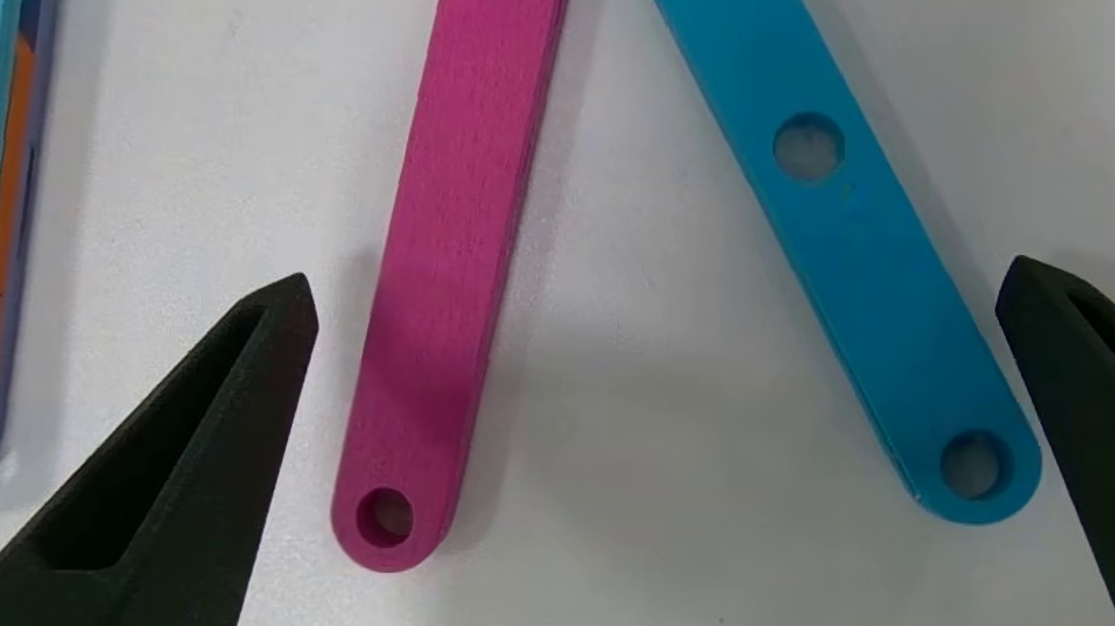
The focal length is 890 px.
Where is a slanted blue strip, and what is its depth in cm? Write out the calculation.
Pixel: (898, 323)
Edge pixels: (759, 198), (874, 137)
Size in pixels = sqrt((874 - 759)**2 + (198 - 137)**2) = 130 px
Actual size ~ 1.8 cm
Depth = focal length * actual size / size in pixels = 890 * 1.8 / 130 = 12.3 cm
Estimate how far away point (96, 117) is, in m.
0.15
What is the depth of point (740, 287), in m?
0.13
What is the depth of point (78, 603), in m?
0.07
